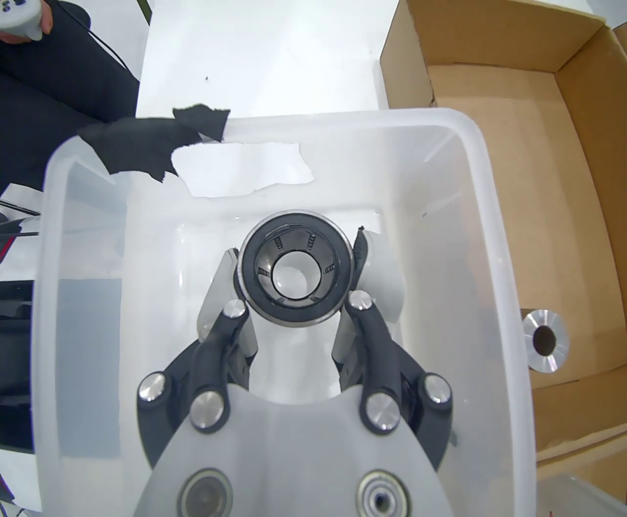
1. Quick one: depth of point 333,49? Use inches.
9.0 inches
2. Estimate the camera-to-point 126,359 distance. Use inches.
6.7 inches
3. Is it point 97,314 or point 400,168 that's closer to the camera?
point 400,168
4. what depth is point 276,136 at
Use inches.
4.1 inches
